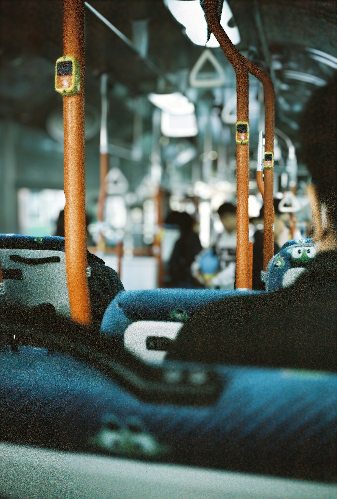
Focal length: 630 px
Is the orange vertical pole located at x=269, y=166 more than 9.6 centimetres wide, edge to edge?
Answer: no
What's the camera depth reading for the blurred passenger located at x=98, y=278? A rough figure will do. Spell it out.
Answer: two hundred sixty centimetres
